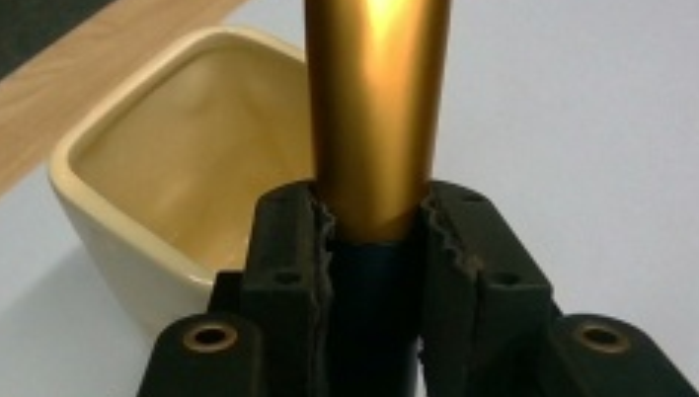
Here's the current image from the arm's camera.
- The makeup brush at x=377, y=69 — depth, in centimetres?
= 7.9
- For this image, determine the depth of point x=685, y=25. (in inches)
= 14.9
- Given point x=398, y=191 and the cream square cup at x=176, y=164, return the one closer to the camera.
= point x=398, y=191
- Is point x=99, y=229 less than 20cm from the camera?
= Yep
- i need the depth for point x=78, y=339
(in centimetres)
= 26.1
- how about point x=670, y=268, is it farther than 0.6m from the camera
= Nope
